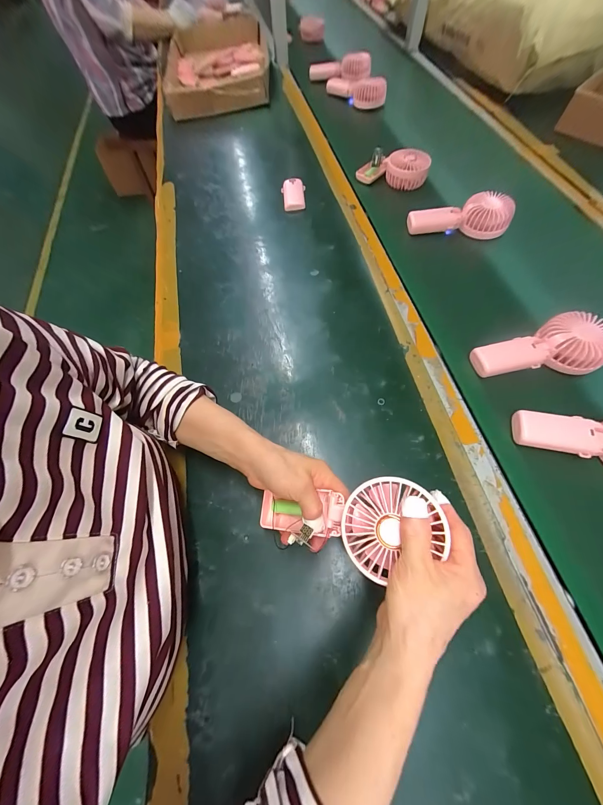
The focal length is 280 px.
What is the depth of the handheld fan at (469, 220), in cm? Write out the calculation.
Opposite edges: (407, 216), (514, 216)
Real size ≈ 19.9 cm
Size in pixels = 514 - 407 = 107 px
Depth = focal length × real size / size in pixels = 280 × 19.9 / 107 = 52.1 cm
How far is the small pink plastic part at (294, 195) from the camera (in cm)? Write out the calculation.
Opposite edges: (293, 178), (293, 211)
Real size ≈ 7.3 cm
Size in pixels = 211 - 178 = 33 px
Depth = focal length × real size / size in pixels = 280 × 7.3 / 33 = 61.9 cm
